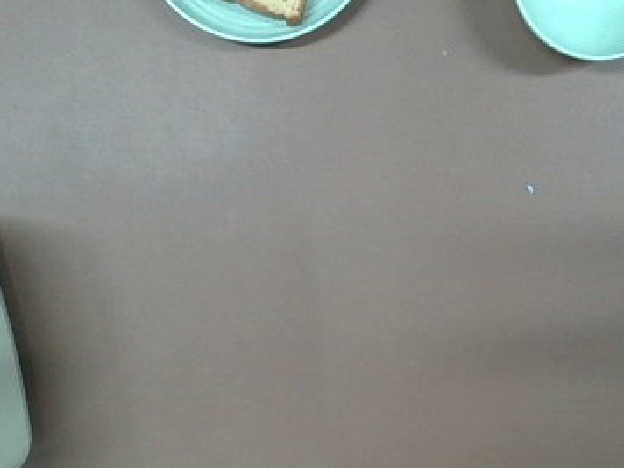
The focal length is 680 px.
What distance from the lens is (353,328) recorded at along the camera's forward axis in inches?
23.38

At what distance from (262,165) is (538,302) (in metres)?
0.266

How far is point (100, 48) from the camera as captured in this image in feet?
1.942

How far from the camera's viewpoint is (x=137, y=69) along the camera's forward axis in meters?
0.591

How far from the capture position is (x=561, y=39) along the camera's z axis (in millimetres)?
532

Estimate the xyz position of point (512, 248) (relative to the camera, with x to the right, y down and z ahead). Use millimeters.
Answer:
(173, 12, 574)

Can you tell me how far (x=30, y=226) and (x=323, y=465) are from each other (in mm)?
335

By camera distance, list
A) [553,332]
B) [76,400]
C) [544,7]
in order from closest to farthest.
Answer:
[544,7]
[553,332]
[76,400]

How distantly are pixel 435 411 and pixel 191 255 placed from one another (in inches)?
10.09

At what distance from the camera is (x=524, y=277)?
0.575 metres

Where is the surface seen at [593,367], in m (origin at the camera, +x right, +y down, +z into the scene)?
(0.249, 0.117, 0.576)

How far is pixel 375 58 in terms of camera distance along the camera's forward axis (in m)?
0.571

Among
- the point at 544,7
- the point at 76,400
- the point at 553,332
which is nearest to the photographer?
the point at 544,7

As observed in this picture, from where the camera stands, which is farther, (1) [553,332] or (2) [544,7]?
(1) [553,332]

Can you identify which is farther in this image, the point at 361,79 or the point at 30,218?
the point at 30,218

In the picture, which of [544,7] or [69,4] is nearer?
[544,7]

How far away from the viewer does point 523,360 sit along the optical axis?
0.582 metres

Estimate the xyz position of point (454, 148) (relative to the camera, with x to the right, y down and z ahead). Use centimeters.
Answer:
(12.1, -7.2, 57.1)

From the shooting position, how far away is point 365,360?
0.596 m

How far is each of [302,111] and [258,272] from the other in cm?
14.2

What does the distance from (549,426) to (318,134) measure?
33.0 cm

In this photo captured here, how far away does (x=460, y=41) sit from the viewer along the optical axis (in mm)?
562

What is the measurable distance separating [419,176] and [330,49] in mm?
127
